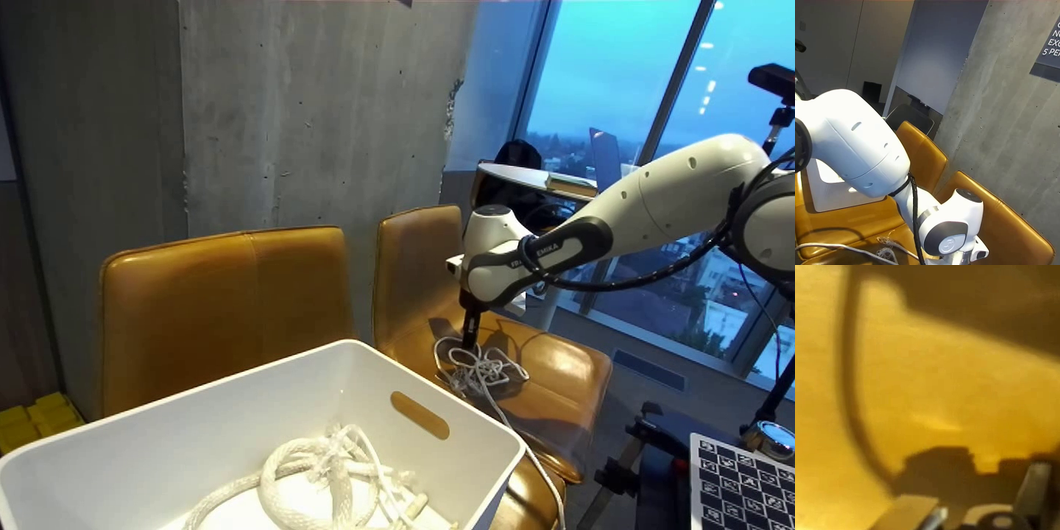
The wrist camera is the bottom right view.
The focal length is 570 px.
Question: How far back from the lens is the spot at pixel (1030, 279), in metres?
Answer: 0.143 m

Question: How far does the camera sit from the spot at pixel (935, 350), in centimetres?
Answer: 15.3 cm

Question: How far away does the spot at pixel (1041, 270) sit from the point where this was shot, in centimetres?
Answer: 14.2 cm

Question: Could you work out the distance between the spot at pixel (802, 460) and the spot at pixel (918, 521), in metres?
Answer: 0.058 m

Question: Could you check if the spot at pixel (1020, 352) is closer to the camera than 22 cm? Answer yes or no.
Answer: yes

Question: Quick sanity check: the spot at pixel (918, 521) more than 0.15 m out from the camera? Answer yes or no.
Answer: no

